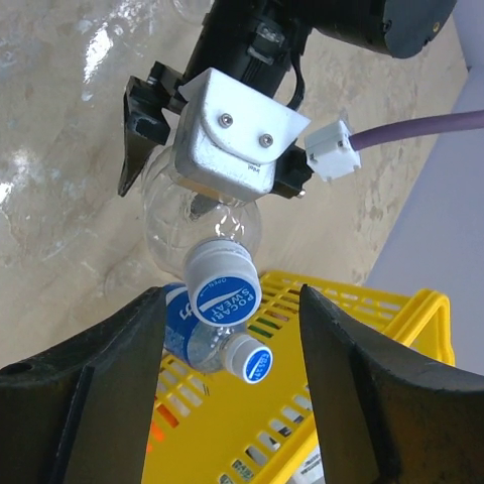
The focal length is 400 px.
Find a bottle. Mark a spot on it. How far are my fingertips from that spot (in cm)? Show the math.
Where the fingertips would meet: pixel (231, 295), depth ≈ 14.9 cm
Bottle: pixel (203, 239), depth ≈ 18.6 cm
Ahead = object depth - fingertip depth = 18.6 - 14.9 = 3.7 cm
Right of the fingertips ≈ -1.3 cm
Down from the fingertips ≈ -2.2 cm
Distance = √(ahead² + right² + down²) = √(3.7² + (-1.3)² + (-2.2)²) = 4.5 cm
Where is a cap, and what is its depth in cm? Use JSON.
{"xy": [221, 276], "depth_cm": 15.8}
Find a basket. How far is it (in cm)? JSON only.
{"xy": [223, 431], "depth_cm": 35.9}
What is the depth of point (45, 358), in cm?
8.2
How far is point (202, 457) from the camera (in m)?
0.343
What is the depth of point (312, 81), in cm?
54.7
